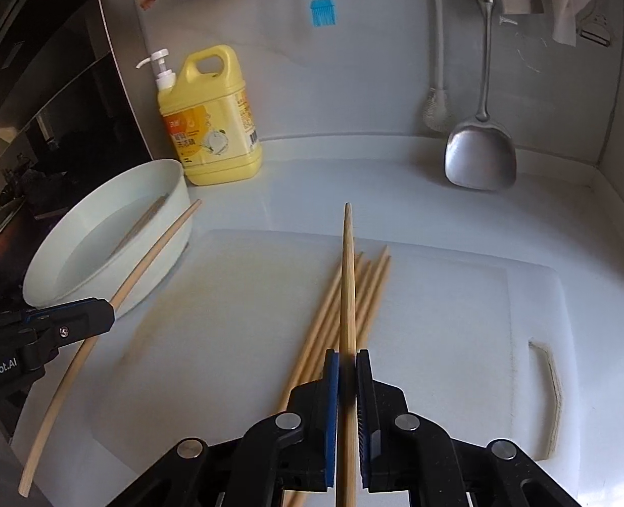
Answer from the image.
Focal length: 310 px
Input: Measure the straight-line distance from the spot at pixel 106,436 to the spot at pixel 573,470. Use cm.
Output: 37.3 cm.
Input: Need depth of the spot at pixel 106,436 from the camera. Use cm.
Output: 19.7 cm.
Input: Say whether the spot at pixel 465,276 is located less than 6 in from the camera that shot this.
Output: Nope.
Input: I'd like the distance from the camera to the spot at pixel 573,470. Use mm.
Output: 111 mm.
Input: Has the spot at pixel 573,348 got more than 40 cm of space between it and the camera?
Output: Nope.
